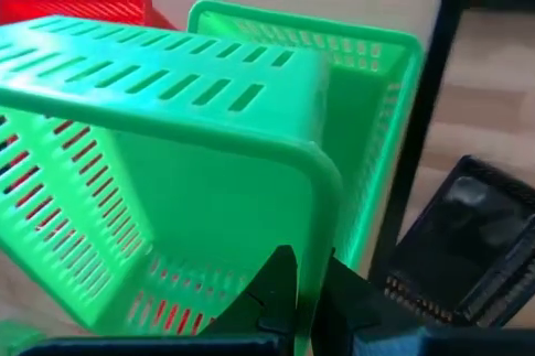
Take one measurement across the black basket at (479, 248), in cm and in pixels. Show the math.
Actual span ≈ 15.5 cm
Edges: (436, 319), (532, 188)
Span in pixels = √((532 − 436)² + (319 − 188)²) = 162 px
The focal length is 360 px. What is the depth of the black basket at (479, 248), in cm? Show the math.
Depth = focal length × actual span ÷ span in pixels = 360 × 15.5 ÷ 162 = 34.4 cm
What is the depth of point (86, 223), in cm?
17.8
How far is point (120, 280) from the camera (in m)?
0.20
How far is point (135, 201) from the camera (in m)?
0.20
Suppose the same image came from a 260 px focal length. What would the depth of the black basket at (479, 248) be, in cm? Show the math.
Depth = focal length × actual span ÷ span in pixels = 260 × 15.5 ÷ 162 = 24.9 cm
